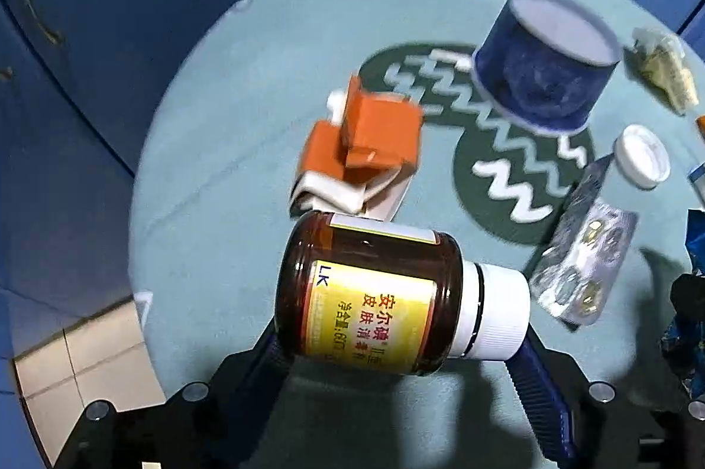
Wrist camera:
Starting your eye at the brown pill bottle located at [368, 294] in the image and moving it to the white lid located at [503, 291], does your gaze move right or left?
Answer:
Right.
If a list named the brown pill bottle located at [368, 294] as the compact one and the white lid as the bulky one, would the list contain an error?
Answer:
Yes.
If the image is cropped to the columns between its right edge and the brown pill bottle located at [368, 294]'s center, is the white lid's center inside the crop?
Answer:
Yes.
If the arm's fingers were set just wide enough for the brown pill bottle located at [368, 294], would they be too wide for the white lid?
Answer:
Yes.
